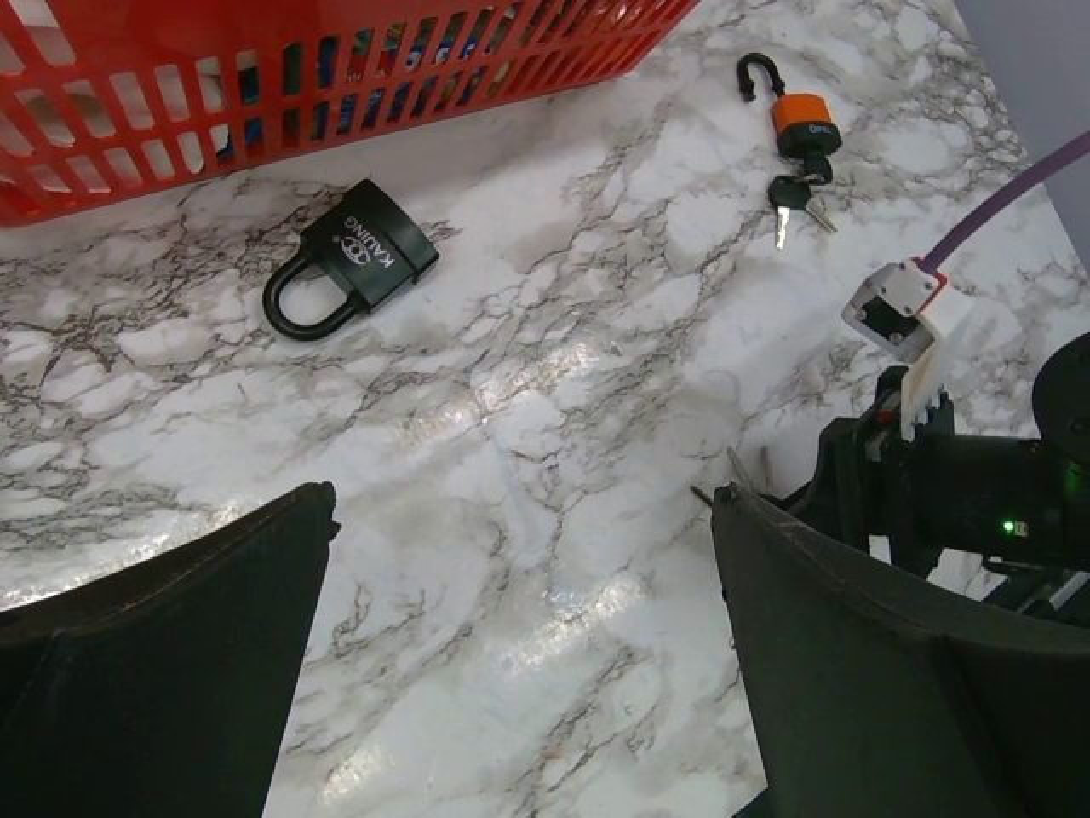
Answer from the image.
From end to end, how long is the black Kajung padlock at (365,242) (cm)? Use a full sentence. The estimate for the length of the black Kajung padlock at (365,242) is 8.8 cm.
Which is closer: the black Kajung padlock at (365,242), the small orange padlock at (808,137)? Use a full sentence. Between the black Kajung padlock at (365,242) and the small orange padlock at (808,137), the lens is nearest to the black Kajung padlock.
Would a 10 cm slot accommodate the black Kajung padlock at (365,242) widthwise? yep
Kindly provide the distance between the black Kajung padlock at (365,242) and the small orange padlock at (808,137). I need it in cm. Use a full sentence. In the real scene, the black Kajung padlock at (365,242) and the small orange padlock at (808,137) are separated by 33.1 cm, point to point.
